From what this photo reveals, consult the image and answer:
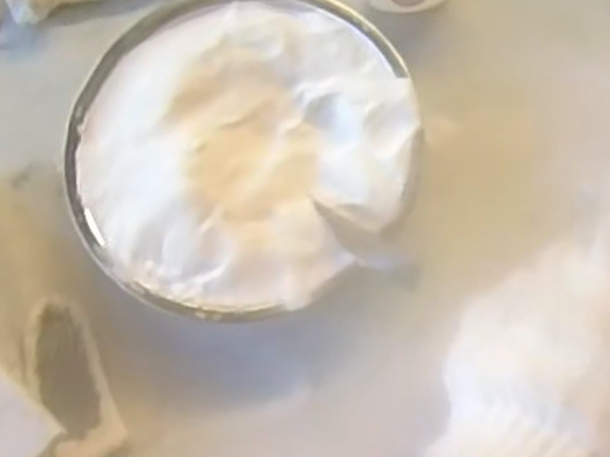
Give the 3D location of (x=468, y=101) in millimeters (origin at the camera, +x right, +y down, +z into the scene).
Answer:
(77, -60, 430)

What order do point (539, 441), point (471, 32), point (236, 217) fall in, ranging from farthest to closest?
point (471, 32) > point (236, 217) > point (539, 441)

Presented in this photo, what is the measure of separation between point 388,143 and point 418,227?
0.045m

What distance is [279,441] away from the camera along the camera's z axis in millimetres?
407

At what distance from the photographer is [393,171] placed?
388mm

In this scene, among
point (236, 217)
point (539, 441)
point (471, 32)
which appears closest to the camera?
point (539, 441)

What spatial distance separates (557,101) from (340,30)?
0.106 m

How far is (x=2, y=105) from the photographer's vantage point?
45.7cm

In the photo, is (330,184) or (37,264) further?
(37,264)

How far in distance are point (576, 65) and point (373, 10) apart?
0.102 meters

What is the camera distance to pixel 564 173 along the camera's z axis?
1.329ft

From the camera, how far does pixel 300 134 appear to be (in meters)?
0.405

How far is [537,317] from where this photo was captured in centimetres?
33.6

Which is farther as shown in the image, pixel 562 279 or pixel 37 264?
pixel 37 264

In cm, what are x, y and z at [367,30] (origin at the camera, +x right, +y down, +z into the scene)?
(2.7, -8.7, 40.3)

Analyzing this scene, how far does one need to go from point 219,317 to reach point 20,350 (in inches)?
3.50

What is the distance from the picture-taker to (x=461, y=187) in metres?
0.417

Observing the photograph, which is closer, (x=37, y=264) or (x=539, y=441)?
(x=539, y=441)

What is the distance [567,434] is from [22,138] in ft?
0.924

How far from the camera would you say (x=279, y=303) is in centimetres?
38.3

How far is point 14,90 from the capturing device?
45.9 centimetres

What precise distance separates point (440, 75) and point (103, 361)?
0.197 m

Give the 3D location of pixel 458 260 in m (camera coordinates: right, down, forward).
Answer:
(0.067, 0.014, 0.403)
